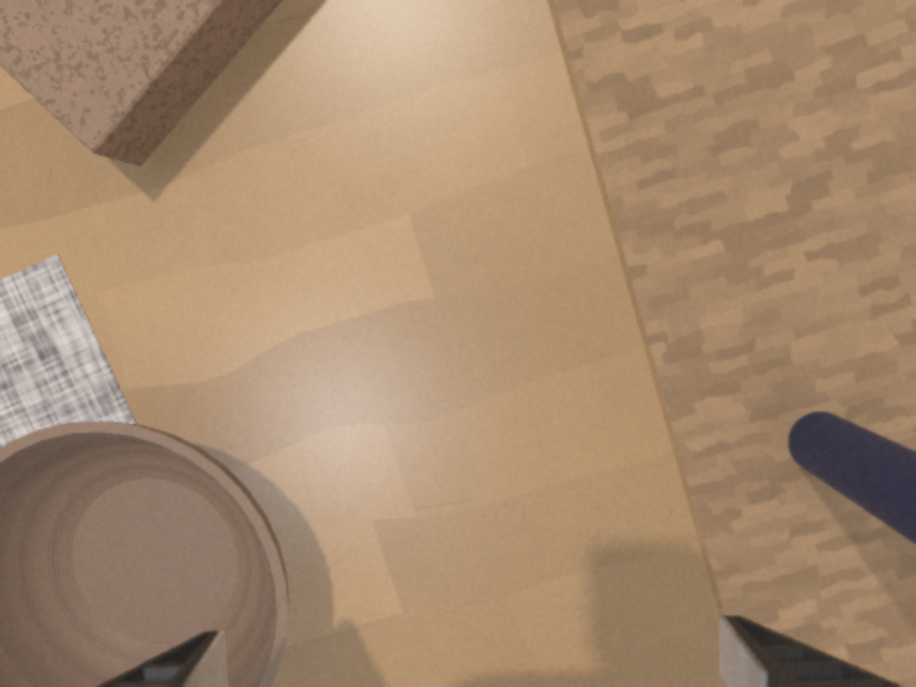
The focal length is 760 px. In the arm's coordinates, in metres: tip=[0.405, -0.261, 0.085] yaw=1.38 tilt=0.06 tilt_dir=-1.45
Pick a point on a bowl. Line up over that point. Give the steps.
Bowl: at (131, 557)
Where the gripper would land: (482, 529)
Gap right in the picture ≈ -0.109 m
Gap up in the picture ≈ -0.006 m
Picture right, in the arm's axes = (cos(yaw), sin(yaw)) = (cos(1.38), sin(1.38)) = (0.190, 0.982)
Picture up, in the arm's axes = (-sin(yaw), cos(yaw)) = (-0.982, 0.190)
Move = gap right × picture right + gap up × picture up = -0.109 × (0.190, 0.982) + (-0.006) × (-0.982, 0.190) = (-0.015, -0.108) m
Target = tip + move = (0.405, -0.261) + (-0.015, -0.108) = (0.390, -0.369) m
Length of the move = √((-0.015)² + (-0.108)²) = 0.109 m
Lined up to begin with (within 0.02 m)? 0.109 ≥ 0.02, so no
